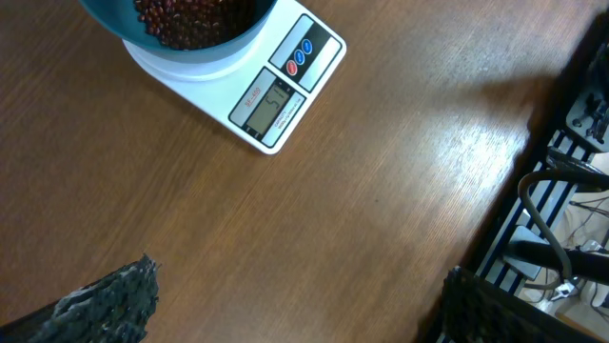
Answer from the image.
Where along the depth axis is the point at x=477, y=329, counting from the camera? [millimetres]
Close to 82 mm.
How far is the point at x=369, y=147 from where the picture was taken? [millimetres]
356 mm or so.
What's the depth of the point at x=29, y=295 in this frame? [millimetres]
Its depth is about 301 mm.
